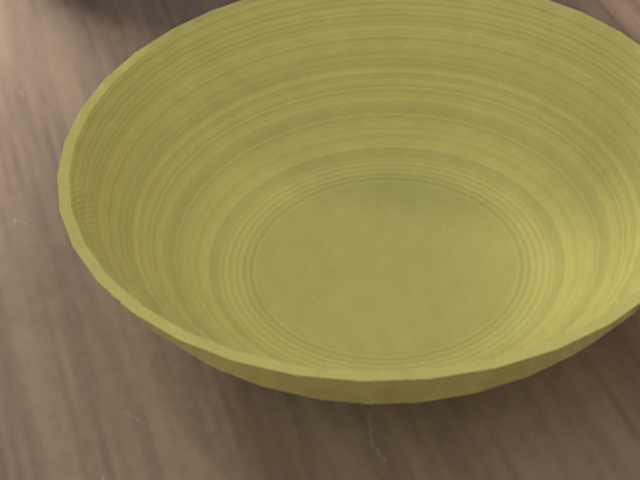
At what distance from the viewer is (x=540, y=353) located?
1.080 feet

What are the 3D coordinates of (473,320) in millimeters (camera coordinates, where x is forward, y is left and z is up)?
(398, -42, -22)

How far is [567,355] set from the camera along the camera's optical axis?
0.345m

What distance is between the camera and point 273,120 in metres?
0.451

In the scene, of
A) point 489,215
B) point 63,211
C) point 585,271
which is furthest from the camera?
point 489,215

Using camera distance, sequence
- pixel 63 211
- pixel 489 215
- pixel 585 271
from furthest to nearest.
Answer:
pixel 489 215
pixel 585 271
pixel 63 211

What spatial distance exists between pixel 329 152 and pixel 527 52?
0.067m

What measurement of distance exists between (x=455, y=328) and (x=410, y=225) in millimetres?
45

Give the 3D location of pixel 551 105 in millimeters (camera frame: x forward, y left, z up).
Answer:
(438, -69, 40)

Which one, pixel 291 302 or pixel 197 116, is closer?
pixel 291 302

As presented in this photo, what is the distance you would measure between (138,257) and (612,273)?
0.126 m

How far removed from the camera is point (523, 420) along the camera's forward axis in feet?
1.232

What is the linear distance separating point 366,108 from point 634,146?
0.087 m

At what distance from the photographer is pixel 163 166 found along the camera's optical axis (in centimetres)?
42.6

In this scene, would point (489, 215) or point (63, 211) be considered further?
point (489, 215)

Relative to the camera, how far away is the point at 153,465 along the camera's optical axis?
370 mm

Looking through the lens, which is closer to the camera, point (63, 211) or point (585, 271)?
point (63, 211)

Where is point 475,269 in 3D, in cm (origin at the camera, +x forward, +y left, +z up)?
(41.4, -4.4, -0.8)

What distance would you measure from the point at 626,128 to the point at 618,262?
0.152 ft

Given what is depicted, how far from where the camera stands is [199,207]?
0.428 metres

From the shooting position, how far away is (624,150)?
416mm

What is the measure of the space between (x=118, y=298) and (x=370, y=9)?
0.150 metres

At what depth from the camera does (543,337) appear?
38.2 centimetres
